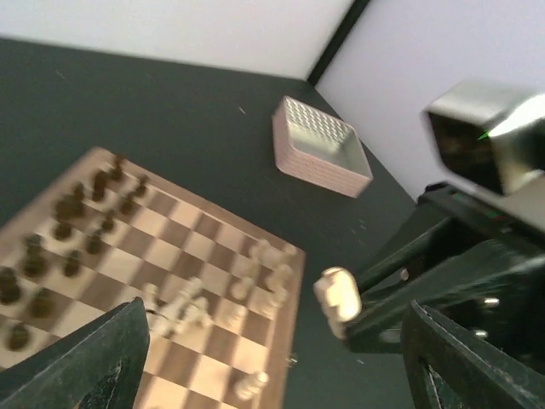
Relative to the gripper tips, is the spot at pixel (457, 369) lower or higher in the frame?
lower

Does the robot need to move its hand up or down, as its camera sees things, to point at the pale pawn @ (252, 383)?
down

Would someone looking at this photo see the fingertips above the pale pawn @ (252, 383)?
yes

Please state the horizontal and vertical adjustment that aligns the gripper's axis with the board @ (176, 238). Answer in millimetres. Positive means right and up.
[-109, -116]

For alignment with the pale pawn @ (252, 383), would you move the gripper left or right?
left

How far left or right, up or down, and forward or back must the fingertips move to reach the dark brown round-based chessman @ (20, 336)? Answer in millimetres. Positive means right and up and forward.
[-178, -108, +93]

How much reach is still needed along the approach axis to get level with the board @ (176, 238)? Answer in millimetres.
239

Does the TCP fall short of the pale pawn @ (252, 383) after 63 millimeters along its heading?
yes

